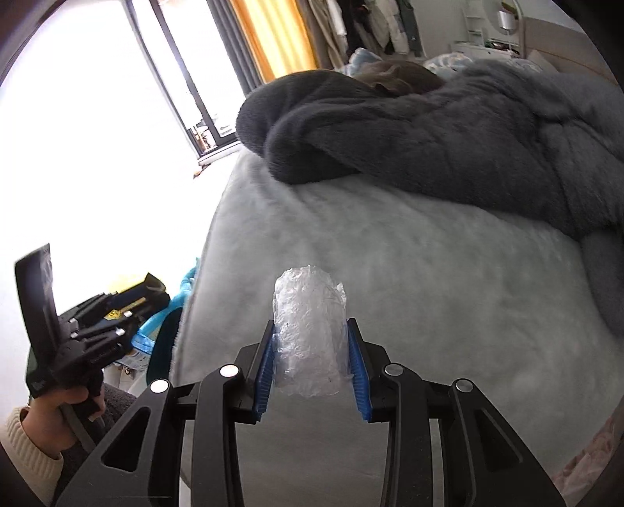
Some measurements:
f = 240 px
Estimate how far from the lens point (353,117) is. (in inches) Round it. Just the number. 11
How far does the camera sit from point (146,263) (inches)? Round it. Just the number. 46
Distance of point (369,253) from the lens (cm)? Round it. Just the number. 23
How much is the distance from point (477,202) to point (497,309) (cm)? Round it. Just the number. 15
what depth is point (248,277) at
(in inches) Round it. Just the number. 10
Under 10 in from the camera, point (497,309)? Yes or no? Yes
